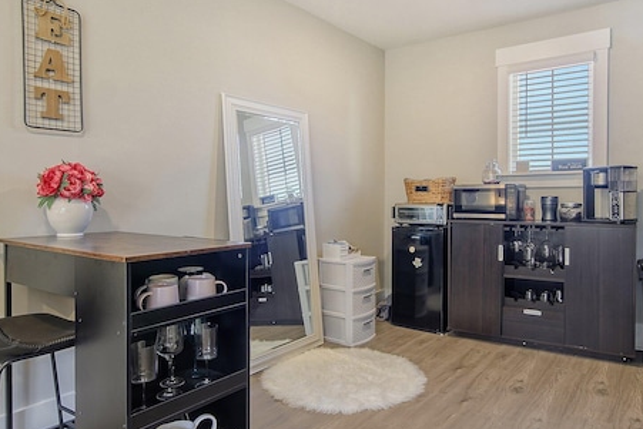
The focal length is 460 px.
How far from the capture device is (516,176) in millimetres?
4006

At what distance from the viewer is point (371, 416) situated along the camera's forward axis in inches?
97.9

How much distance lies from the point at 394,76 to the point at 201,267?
11.6 ft

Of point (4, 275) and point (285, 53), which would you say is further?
point (285, 53)

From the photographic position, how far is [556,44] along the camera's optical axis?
3757 millimetres

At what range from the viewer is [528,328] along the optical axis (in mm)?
3571

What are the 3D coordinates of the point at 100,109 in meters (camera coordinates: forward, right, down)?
(2.53, -1.18, -0.57)

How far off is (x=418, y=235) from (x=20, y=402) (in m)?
2.94

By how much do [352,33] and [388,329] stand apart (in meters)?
2.77

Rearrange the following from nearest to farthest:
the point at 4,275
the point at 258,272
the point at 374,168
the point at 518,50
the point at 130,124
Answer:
the point at 4,275, the point at 130,124, the point at 258,272, the point at 518,50, the point at 374,168

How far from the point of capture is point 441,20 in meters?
3.98

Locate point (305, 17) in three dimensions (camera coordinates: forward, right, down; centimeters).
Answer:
(385, -12, -165)

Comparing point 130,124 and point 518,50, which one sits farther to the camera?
point 518,50

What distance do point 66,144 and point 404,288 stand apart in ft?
9.41

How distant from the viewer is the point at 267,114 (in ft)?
11.3

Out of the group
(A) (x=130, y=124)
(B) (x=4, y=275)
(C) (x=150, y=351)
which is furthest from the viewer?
(A) (x=130, y=124)

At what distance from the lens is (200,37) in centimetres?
302

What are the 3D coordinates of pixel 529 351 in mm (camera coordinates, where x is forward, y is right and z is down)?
(3511, 1607, 1051)

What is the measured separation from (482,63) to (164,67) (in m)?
2.84

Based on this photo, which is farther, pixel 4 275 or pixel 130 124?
pixel 130 124

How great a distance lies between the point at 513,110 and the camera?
403cm

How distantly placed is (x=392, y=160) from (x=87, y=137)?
307 cm

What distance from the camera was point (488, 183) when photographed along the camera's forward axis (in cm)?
393
